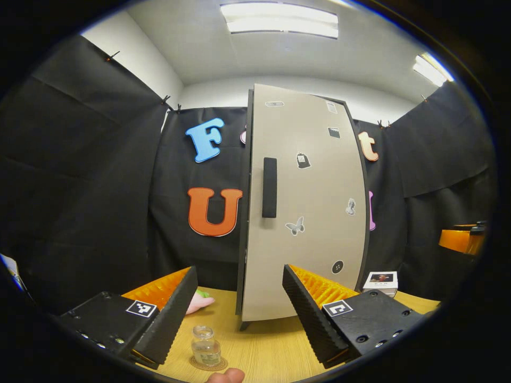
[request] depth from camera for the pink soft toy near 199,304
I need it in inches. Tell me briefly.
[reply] 19.1 in, roughly.
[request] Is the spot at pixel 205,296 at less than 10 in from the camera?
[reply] no
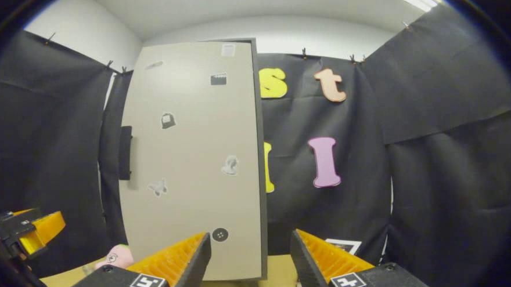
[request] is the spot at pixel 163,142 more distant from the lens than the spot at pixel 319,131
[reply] no
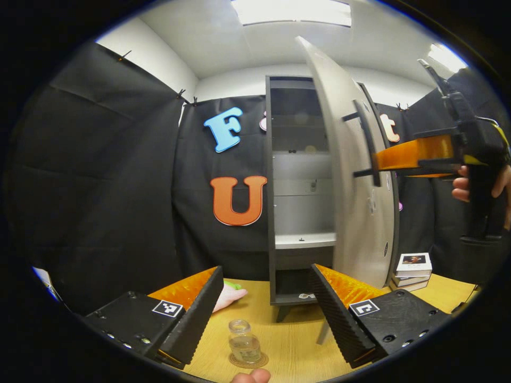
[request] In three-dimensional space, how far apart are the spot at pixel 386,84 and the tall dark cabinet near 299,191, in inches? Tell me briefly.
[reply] About 84.3 in, straight-line.
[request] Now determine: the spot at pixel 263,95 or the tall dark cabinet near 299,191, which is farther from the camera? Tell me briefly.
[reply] The spot at pixel 263,95 is further.
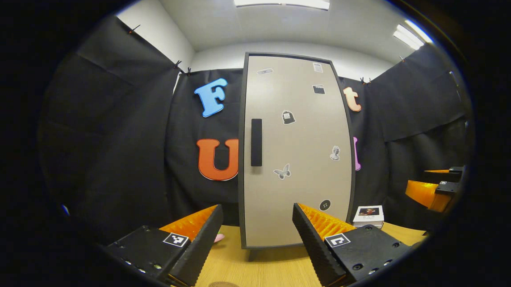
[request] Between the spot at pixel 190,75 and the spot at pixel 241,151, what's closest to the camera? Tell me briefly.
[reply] The spot at pixel 241,151 is closer.
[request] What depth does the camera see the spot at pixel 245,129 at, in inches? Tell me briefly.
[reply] Somewhere near 17.7 in.
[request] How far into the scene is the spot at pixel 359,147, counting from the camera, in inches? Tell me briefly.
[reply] The spot at pixel 359,147 sits about 36.6 in away.
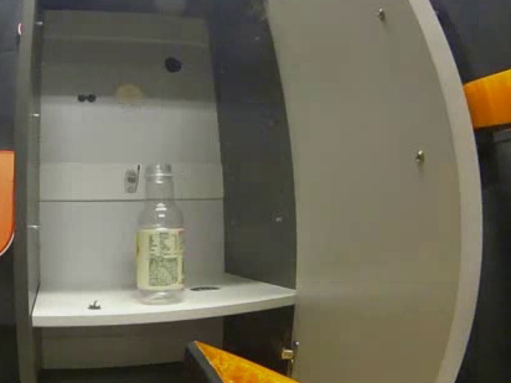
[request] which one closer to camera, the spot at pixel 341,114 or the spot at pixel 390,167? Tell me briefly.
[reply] The spot at pixel 390,167, it seems.
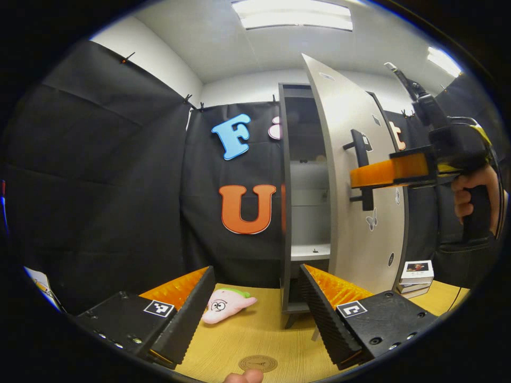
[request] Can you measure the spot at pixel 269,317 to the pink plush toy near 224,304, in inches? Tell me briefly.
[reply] ~7.9 in
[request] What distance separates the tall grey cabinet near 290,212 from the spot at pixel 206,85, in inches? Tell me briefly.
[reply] The distance is about 90.9 in.
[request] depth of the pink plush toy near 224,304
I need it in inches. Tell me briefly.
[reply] Around 18.8 in.
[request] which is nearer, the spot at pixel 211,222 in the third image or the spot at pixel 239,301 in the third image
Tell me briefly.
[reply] I'd say the spot at pixel 239,301 in the third image.
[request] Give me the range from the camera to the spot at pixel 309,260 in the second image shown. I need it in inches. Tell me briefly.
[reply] I'd estimate 3.6 in.
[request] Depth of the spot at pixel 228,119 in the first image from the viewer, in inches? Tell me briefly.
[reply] Depth: 43.0 in.
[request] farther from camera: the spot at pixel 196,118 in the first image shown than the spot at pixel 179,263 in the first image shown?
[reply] yes
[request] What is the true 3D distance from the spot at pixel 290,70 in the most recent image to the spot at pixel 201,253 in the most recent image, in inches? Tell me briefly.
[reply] Straight line: 94.0 in.
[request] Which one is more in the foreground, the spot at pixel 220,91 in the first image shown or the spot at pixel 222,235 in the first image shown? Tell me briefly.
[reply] The closer one is the spot at pixel 222,235 in the first image shown.
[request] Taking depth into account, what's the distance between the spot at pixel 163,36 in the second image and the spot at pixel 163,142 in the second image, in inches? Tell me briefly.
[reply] Close to 79.0 in.
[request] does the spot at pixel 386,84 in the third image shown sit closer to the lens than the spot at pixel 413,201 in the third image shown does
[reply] no
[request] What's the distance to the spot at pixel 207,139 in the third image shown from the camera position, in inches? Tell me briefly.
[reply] Maybe 41.1 in.
